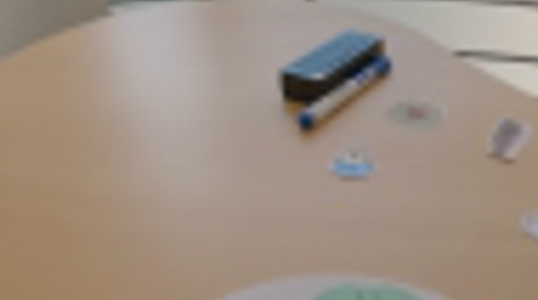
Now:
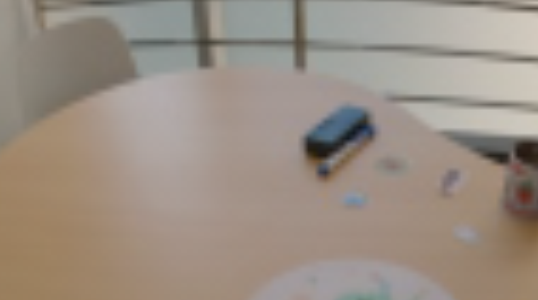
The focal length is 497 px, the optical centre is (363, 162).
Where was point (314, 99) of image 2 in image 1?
[308, 28]
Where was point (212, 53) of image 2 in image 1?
[209, 0]
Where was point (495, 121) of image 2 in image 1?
[533, 78]
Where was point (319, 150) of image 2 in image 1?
[303, 91]
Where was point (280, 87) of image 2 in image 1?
[264, 18]
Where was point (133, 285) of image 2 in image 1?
out of view
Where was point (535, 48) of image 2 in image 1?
out of view
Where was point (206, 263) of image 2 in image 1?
[98, 274]
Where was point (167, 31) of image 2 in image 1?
out of view
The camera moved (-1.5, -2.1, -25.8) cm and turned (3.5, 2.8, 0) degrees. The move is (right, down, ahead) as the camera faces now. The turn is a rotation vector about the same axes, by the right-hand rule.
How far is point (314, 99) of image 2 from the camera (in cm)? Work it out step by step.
Same point in image 1: (308, 28)
Lens distortion: small
With the camera's turn undone = (308, 28) rotated by (-3.5, -2.8, 0) degrees = (284, 59)
Parallax in y = 59 - 99 = -40 px
Pixels from centre = 59 - 162 = -103 px
Depth = (focal length * move down - pixels from centre * move ahead) / parallax = (497 * (-2.1) - (-103) * (-25.8)) / (-40) = (-1043.7 - 2657.4) / (-40) = -3701.1 / (-40) = 92.5 cm
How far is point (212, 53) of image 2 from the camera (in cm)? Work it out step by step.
Same point in image 1: (209, 0)
Lens distortion: too large to triangulate
Estimated depth ≈ 204.6 cm
